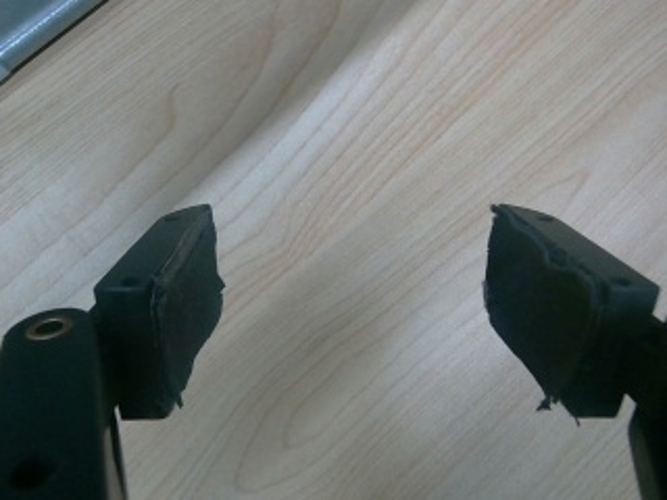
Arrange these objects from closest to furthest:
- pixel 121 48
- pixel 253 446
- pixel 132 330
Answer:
pixel 132 330 → pixel 253 446 → pixel 121 48

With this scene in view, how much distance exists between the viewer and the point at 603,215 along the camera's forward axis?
17.6 centimetres

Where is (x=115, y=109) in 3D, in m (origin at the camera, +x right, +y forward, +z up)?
(-0.085, 0.174, 0.055)

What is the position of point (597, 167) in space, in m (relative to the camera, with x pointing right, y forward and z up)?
(0.104, 0.179, 0.032)

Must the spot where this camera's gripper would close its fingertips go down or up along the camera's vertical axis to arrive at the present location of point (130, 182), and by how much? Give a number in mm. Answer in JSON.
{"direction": "up", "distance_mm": 21}

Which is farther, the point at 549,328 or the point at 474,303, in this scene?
the point at 474,303

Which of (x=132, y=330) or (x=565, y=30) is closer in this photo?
(x=132, y=330)

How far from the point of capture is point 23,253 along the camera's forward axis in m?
0.164

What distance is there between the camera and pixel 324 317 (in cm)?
16.5

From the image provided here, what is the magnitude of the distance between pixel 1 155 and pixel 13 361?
0.143m

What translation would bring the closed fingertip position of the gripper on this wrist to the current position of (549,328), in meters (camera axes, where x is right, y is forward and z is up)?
(0.038, -0.023, -0.019)

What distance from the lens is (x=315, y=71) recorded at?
18.0 cm

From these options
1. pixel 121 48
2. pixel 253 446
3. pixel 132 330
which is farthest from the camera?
pixel 121 48

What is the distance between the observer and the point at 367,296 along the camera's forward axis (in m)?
0.167

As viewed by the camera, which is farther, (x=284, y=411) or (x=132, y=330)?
(x=284, y=411)

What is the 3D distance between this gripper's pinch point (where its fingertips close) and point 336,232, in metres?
0.063

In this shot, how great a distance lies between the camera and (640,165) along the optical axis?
0.180m

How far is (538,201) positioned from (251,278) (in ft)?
0.373

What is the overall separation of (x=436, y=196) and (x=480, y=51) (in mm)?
65

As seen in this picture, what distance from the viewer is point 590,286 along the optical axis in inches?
2.95

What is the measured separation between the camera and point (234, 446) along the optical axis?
0.516ft

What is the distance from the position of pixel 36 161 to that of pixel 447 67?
0.165 meters

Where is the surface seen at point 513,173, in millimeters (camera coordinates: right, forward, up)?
(70, 177, 30)

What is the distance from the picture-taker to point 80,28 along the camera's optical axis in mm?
178

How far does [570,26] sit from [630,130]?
50 mm

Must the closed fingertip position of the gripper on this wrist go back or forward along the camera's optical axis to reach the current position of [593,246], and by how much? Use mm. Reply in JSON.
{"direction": "back", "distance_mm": 21}
